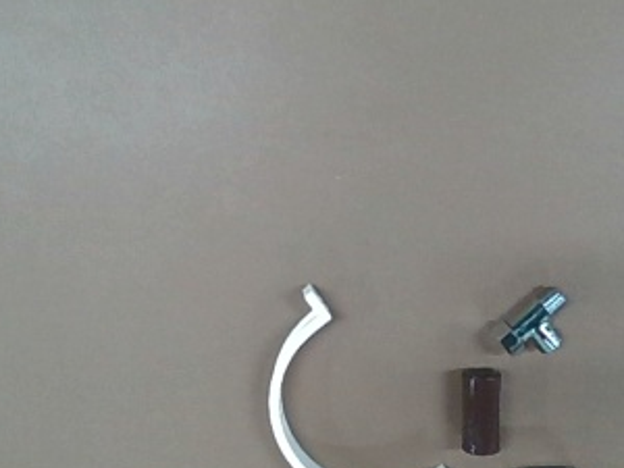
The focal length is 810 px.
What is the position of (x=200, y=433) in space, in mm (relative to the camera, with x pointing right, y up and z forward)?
(-84, -153, 619)

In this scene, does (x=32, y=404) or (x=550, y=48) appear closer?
(x=550, y=48)

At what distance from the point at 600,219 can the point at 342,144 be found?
20.1 cm

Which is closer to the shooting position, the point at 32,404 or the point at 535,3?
the point at 535,3

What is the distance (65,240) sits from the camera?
1.997ft

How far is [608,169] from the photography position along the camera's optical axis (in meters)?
0.589

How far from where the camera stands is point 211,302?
1.998ft

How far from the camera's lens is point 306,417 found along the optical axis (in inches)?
24.21

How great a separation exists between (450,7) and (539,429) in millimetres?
326

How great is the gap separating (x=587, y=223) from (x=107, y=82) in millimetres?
367

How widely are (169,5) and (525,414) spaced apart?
40.3cm

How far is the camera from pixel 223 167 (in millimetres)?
599

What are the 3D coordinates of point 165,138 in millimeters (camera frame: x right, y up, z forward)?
(-105, 69, 599)

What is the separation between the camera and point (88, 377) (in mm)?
618

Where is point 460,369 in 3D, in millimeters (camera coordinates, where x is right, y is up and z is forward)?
(114, -104, 607)

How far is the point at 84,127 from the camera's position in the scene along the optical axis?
23.63 inches

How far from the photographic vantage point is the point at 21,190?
0.606 metres

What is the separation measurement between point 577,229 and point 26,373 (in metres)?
0.429

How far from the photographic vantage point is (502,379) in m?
0.607

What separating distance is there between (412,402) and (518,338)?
0.314 ft
